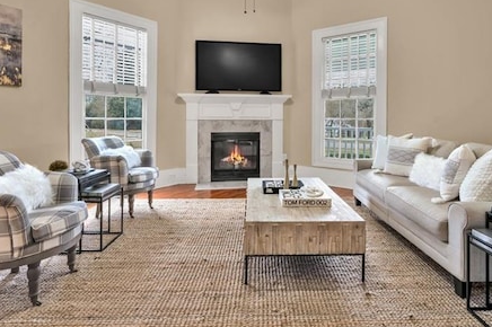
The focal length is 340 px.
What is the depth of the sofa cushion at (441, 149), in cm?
366.0
